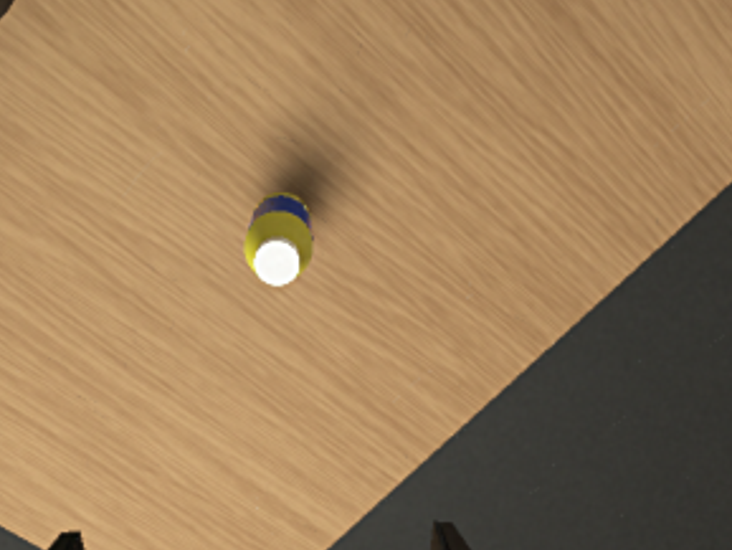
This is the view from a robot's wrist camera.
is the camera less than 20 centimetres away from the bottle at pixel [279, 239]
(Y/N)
N
